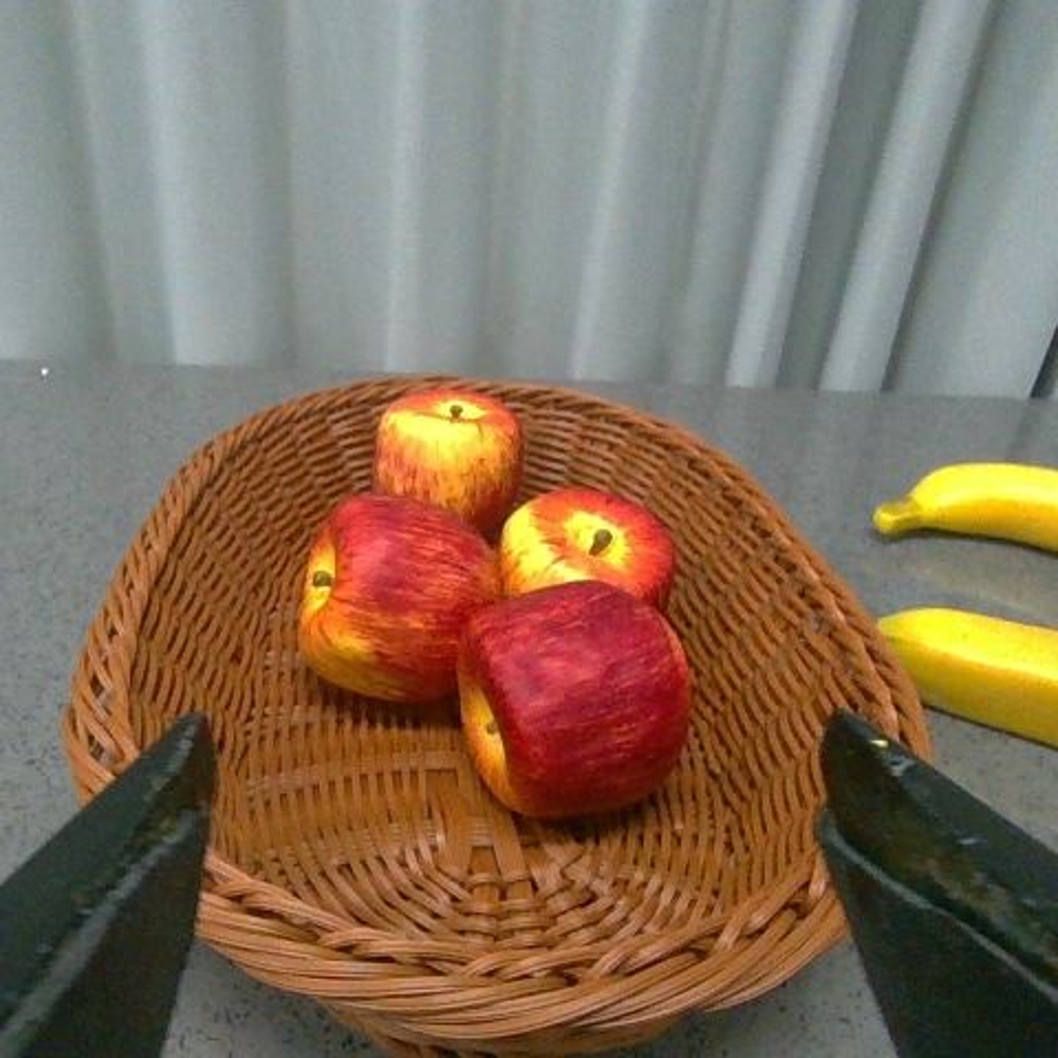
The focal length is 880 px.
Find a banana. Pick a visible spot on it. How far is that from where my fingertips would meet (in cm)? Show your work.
Where the fingertips would meet: pixel (499, 727), depth ≈ 10.2 cm
Banana: pixel (1032, 682), depth ≈ 32.0 cm
Forward = object depth - fingertip depth = 32.0 - 10.2 = 21.8 cm
Right of the fingertips ≈ 21.5 cm
Down from the fingertips ≈ 3.0 cm
Straight-line distance = sqrt(forward^2 + right^2 + down^2) = sqrt(21.8^2 + 21.5^2 + 3.0^2) = 30.8 cm
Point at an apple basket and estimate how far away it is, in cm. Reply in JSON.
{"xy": [455, 924], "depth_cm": 23.9}
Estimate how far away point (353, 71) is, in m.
0.586
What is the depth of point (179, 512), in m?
0.329
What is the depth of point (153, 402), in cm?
60.2
